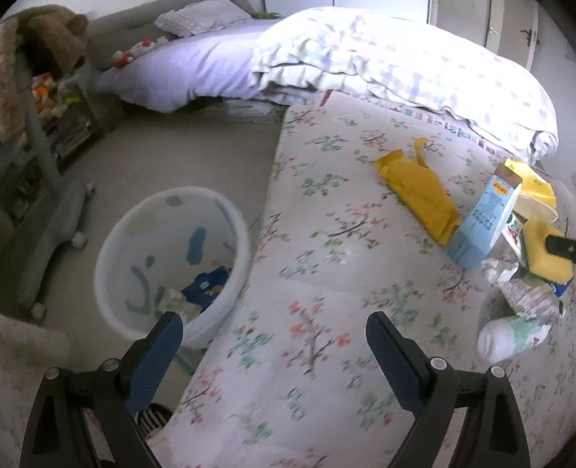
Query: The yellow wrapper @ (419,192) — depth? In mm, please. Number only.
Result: 233
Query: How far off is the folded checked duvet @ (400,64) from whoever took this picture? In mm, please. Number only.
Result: 325
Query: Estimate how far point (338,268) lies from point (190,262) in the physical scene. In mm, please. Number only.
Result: 280
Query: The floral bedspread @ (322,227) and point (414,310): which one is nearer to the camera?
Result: point (414,310)
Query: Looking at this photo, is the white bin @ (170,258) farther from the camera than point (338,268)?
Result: yes
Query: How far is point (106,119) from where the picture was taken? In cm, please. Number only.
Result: 111.0
